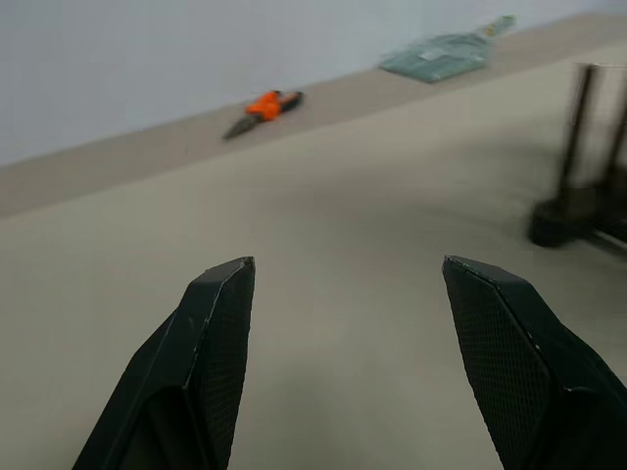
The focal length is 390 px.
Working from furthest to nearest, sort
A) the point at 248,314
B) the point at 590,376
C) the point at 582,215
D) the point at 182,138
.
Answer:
the point at 182,138 > the point at 582,215 > the point at 248,314 > the point at 590,376

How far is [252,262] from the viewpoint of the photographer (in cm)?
10.1

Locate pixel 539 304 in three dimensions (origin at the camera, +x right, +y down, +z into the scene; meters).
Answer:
(0.042, 0.013, 0.071)

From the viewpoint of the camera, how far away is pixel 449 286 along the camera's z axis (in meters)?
0.101

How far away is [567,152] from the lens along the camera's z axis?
20.2 centimetres

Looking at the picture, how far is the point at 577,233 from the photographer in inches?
8.70

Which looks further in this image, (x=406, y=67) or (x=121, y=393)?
(x=406, y=67)

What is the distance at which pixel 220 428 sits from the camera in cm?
7.0

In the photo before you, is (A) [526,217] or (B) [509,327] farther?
(A) [526,217]

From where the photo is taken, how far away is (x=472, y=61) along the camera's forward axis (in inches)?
21.27

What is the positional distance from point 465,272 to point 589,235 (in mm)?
182

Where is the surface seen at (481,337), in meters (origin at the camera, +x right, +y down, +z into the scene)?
(0.036, 0.021, 0.081)

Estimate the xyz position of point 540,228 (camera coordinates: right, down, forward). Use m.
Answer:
(0.130, -0.005, 0.219)

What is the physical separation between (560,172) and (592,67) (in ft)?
0.177

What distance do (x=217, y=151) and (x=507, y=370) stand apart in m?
0.407

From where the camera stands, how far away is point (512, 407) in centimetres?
6.9

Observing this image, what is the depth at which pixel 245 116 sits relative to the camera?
53.0 cm

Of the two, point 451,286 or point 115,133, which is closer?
point 451,286

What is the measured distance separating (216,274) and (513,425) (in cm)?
6.5

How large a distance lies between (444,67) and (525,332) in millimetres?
564

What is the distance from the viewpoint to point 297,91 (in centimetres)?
59.8

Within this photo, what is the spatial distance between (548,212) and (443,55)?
0.442m

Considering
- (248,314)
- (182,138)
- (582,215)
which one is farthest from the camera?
(182,138)
